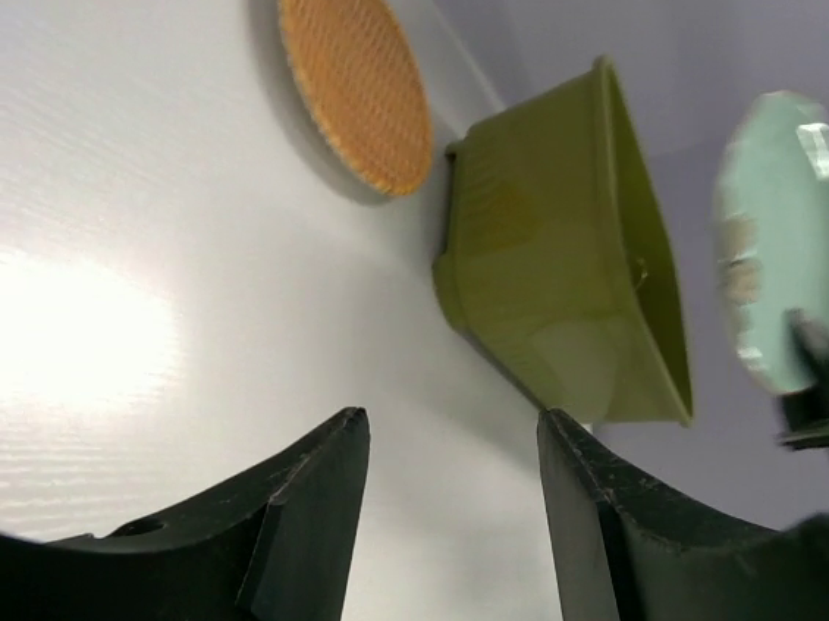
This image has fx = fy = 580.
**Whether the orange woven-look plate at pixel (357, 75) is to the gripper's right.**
no

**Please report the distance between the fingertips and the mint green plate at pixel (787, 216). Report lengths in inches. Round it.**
13 inches

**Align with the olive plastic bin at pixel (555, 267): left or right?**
right

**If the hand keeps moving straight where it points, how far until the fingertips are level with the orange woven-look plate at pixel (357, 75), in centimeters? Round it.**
35 centimeters

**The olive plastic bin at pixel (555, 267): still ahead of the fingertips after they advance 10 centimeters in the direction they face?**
yes

